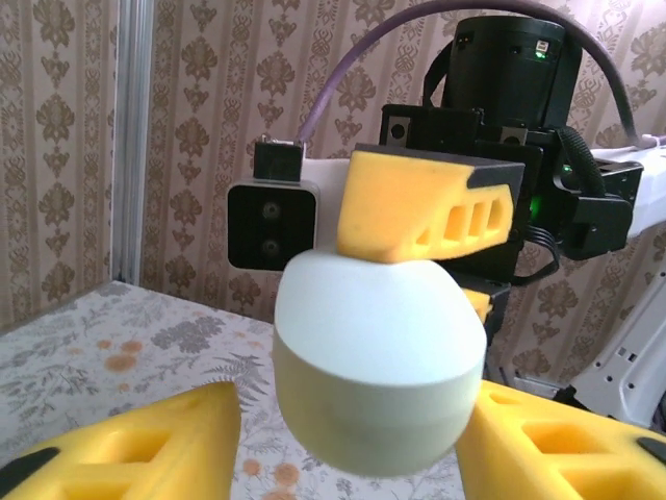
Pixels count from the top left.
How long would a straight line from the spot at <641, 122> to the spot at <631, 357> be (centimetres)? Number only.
41.9
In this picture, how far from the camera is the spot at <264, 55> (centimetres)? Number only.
68.5
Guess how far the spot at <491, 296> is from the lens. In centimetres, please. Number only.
14.0
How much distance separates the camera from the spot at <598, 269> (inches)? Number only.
26.8
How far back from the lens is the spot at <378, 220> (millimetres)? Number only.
96
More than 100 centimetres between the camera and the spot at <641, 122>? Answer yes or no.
No.
